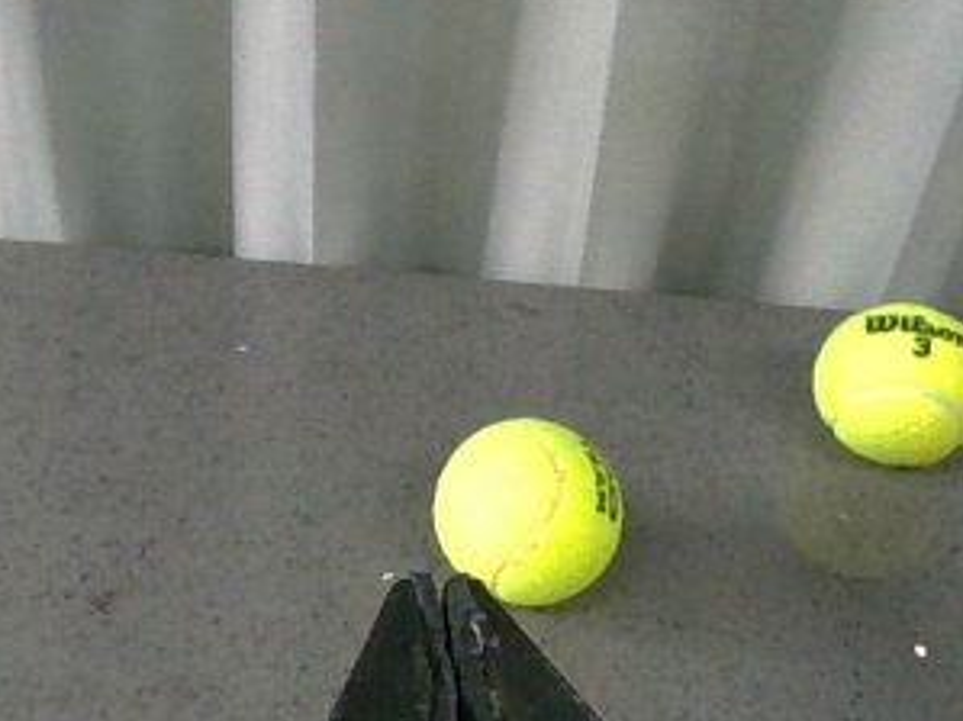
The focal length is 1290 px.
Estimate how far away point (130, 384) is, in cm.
58.1
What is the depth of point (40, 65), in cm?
62.8
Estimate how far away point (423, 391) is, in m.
0.58
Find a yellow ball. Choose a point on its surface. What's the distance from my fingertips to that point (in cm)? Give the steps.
Where the fingertips would meet: at (408, 627), depth ≈ 10.2 cm
Yellow ball: at (529, 506), depth ≈ 43.6 cm
Forward = object depth - fingertip depth = 43.6 - 10.2 = 33.4 cm
Right of the fingertips ≈ 7.0 cm
Down from the fingertips ≈ 2.9 cm
Distance = √(forward² + right² + down²) = √(33.4² + 7.0² + 2.9²) = 34.2 cm
